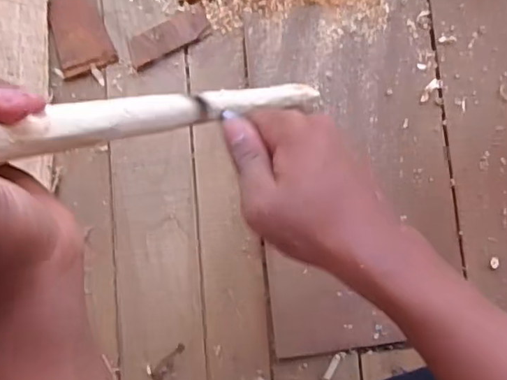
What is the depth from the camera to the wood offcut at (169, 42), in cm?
56.7
